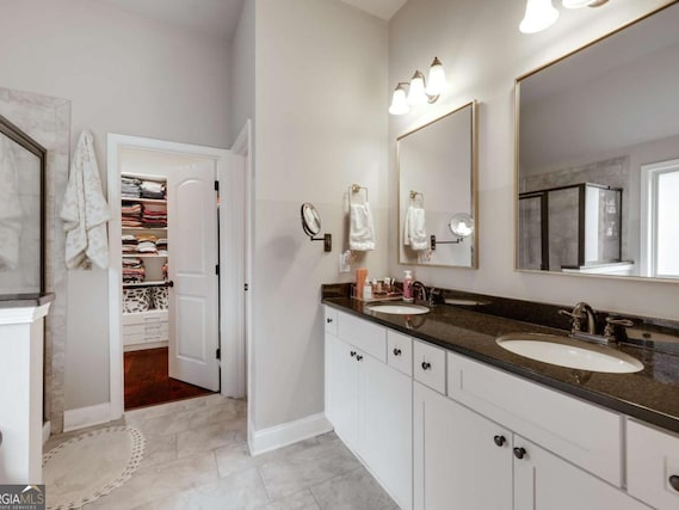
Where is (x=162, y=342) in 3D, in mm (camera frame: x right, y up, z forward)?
(-2303, -1139, 4189)

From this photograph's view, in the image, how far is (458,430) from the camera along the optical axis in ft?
3.62

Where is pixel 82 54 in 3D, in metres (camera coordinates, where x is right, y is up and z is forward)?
(-1.85, 1.45, 2.33)

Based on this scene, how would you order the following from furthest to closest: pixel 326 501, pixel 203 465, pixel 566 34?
1. pixel 203 465
2. pixel 326 501
3. pixel 566 34

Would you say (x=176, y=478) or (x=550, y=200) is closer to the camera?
(x=550, y=200)

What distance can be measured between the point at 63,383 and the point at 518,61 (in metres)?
3.46

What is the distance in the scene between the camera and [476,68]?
1.69 m

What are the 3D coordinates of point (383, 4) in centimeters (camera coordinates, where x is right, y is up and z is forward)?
(32, 182, 226)

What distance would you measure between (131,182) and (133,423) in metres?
2.94

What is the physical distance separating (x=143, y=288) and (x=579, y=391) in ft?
15.6

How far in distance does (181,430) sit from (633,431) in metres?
2.51

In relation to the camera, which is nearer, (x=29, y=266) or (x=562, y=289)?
(x=562, y=289)

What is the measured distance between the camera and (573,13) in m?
1.26

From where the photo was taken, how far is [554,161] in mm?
1324

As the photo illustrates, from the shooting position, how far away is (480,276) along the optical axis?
169 cm

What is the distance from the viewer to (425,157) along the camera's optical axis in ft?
6.78

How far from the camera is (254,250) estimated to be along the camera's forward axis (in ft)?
6.52

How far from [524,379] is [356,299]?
1.33 meters

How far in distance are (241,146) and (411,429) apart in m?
2.18

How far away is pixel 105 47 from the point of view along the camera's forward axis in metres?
2.39

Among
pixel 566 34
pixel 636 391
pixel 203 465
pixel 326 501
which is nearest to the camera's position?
pixel 636 391

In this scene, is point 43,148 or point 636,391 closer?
point 636,391

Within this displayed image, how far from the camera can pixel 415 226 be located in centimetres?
216
